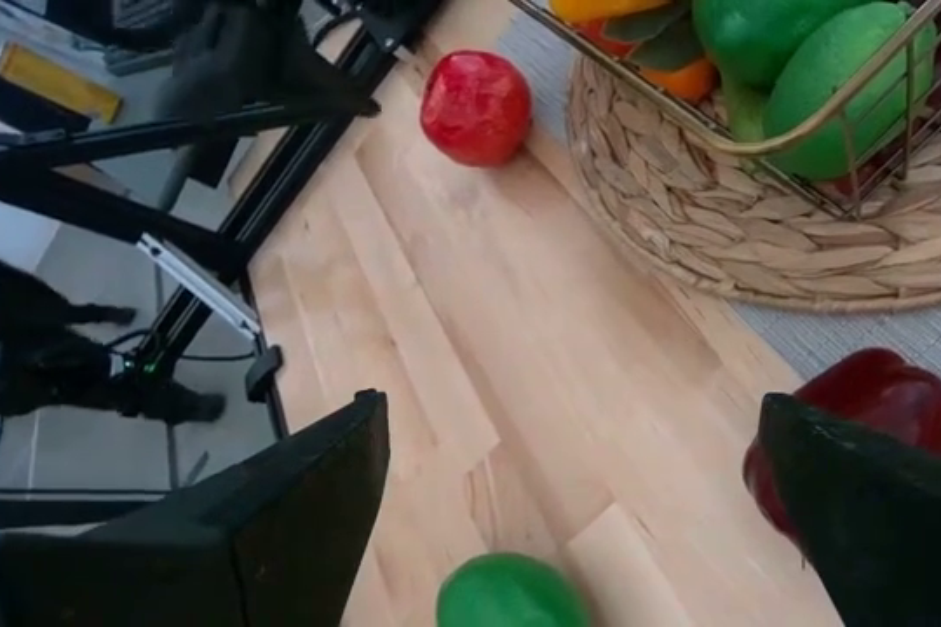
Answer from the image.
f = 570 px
Operator: If this shot were displayed unmirrored, unlike a selfie preview, is the round green fruit located at (506, 591) on the left or right of the dark red pepper located at (873, 391)?
Robot: left
Operator: Which direction, right or left, in the camera's frame, would you tell someone to slide the dark red pepper located at (873, 391) so it sits level with the gripper side to side?
Robot: left
Operator: If the robot collected items in top-down order as shown in the photo, which of the round green fruit located at (506, 591) or the dark red pepper located at (873, 391) would be collected later?
Robot: the round green fruit
Operator: If you spun the picture half a turn, which of the round green fruit located at (506, 591) or the dark red pepper located at (873, 391) would sit higher in the frame?
Robot: the round green fruit
